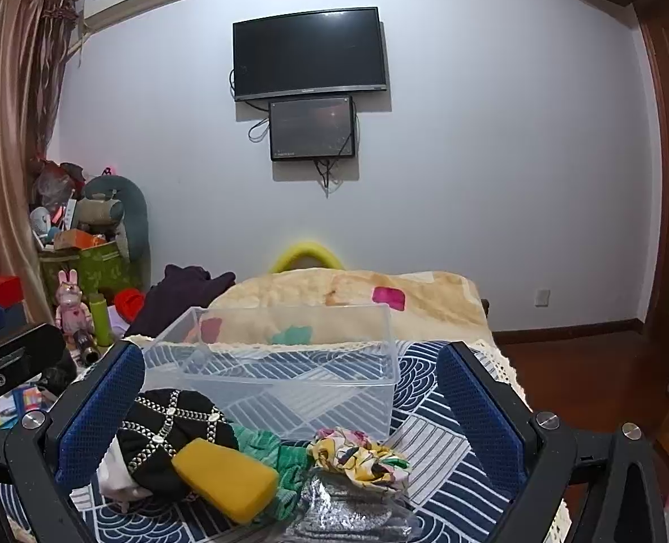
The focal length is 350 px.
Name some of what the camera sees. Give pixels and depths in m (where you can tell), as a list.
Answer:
- grey glittery cloth (344,508): 0.197 m
- green cloth (287,462): 0.235 m
- yellow sponge (225,479): 0.181 m
- floral scrunchie (361,457): 0.204 m
- clear plastic box (276,372)

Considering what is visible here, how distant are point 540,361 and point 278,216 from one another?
1.56 metres

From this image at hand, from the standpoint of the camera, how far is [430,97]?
1.47 metres

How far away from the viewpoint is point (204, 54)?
1.49 m

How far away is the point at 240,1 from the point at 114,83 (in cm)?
90.3

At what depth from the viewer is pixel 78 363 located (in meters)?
0.81

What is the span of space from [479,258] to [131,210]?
1.82 m

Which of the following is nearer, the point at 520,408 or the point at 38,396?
the point at 520,408

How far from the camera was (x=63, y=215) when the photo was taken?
1.48 m

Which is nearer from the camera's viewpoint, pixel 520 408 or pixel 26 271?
pixel 520 408

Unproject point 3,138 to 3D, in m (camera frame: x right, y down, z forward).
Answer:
(-1.719, -0.685, 1.110)

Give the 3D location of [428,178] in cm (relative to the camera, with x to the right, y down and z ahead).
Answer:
(45.3, -43.0, 157.6)

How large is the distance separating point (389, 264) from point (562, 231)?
97.6 cm

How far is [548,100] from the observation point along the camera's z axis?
1.40 metres

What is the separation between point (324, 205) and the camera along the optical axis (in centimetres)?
166.0

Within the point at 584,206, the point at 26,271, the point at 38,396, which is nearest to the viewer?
the point at 38,396

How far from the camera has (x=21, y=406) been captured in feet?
1.73

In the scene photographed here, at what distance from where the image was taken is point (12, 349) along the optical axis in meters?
0.09
